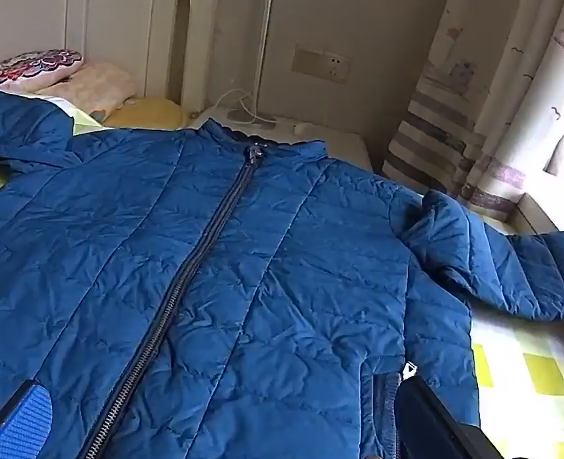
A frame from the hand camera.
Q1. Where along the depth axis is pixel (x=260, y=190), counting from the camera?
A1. 50.6 centimeters.

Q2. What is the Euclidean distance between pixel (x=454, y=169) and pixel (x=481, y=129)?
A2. 17.5 centimeters.

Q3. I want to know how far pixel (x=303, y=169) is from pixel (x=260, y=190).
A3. 9.7 centimeters.

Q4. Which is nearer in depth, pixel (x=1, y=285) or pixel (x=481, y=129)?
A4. Pixel (x=1, y=285).

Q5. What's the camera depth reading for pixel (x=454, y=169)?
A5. 94.8 centimeters.

